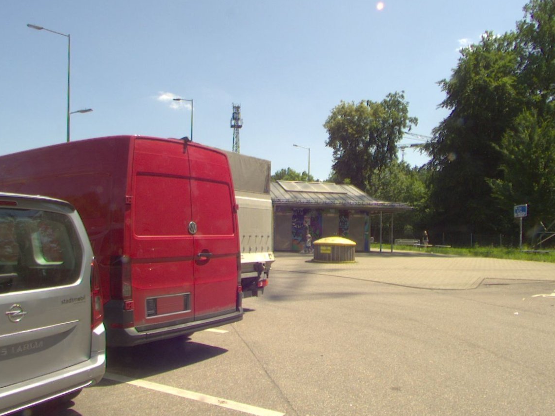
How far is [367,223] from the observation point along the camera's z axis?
30.6 m

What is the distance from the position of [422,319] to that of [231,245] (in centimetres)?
414

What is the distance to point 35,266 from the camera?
13.8 ft

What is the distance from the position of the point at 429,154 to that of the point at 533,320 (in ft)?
155

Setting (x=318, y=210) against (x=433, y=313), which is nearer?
(x=433, y=313)

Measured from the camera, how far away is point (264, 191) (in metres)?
9.54

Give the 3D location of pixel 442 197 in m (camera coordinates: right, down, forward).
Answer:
(18.26, -1.07, 53.33)

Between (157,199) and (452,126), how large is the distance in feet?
167

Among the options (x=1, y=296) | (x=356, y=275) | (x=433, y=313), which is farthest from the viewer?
(x=356, y=275)

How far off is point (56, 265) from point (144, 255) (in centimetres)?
133

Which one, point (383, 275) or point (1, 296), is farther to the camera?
point (383, 275)

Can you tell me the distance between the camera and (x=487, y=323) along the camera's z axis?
26.2 ft

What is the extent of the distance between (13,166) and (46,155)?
80 centimetres

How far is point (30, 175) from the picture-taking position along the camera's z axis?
600 cm

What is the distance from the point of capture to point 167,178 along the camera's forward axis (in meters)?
5.30

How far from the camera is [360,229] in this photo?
30490mm

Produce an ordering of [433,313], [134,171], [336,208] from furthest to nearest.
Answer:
1. [336,208]
2. [433,313]
3. [134,171]

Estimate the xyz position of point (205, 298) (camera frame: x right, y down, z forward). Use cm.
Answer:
(-85, 103, 561)

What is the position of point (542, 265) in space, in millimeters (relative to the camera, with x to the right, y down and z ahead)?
(11592, 2436, 21037)

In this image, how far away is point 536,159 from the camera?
1257 inches

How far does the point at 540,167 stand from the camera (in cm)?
3100

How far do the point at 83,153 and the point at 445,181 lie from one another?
49.3 metres
